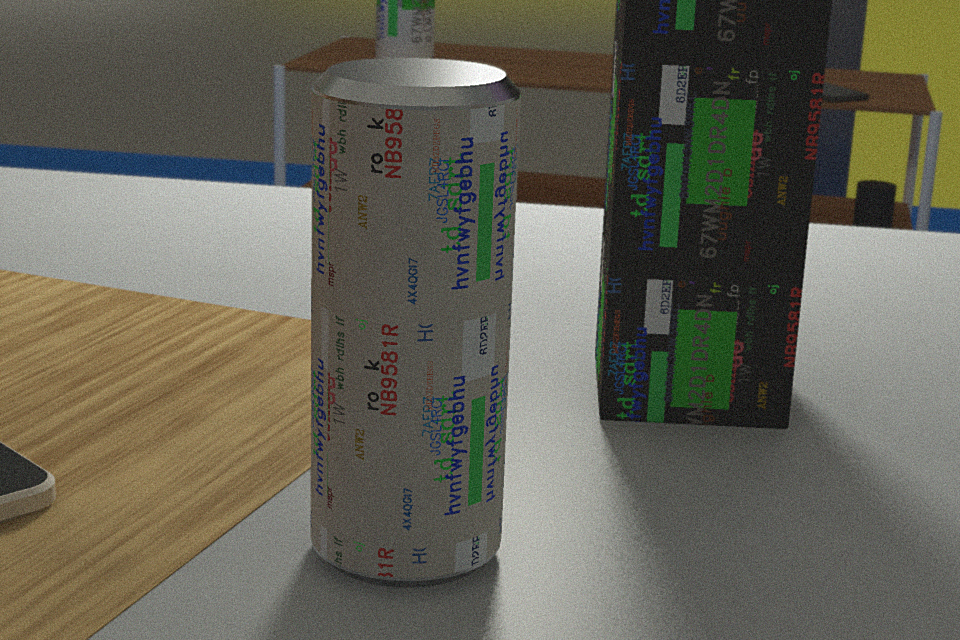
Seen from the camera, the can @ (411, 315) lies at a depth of 39.4 centimeters.
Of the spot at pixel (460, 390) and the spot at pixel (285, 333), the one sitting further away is the spot at pixel (285, 333).
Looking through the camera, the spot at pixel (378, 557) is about 41.5 centimeters away.
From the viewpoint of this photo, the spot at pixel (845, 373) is 59.8 centimeters away.
